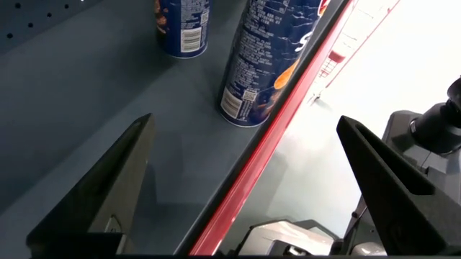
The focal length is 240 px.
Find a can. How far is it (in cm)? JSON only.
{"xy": [277, 21], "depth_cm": 16.3}
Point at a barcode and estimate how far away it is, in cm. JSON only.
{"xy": [191, 35], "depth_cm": 27.7}
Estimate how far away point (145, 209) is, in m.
0.214
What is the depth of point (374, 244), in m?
0.404
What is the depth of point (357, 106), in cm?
160.2
